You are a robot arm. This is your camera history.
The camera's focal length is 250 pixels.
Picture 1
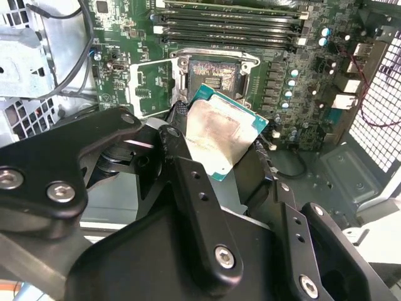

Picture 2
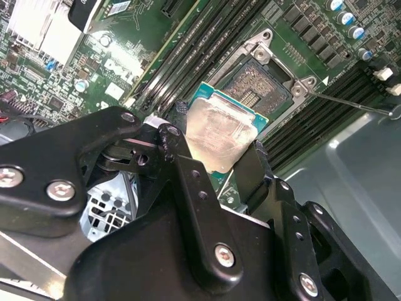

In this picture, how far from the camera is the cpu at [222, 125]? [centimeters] 14.1 centimeters
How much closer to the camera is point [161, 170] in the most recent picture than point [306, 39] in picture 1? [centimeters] 17.0 centimeters
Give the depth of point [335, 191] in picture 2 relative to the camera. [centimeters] 20.9 centimeters
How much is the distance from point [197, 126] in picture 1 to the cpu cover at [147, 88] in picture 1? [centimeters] 18.7 centimeters
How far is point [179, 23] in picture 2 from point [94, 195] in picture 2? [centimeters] 21.8 centimeters
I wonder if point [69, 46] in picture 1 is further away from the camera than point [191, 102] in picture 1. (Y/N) Y
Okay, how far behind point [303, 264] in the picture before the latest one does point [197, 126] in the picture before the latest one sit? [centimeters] 6.6 centimeters
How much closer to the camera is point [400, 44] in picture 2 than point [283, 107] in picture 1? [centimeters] 12.2 centimeters
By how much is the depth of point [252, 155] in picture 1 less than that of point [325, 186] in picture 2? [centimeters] 8.0 centimeters
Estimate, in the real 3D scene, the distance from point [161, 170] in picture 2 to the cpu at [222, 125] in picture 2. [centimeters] 5.6 centimeters
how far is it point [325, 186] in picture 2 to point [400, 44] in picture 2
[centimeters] 12.5 centimeters
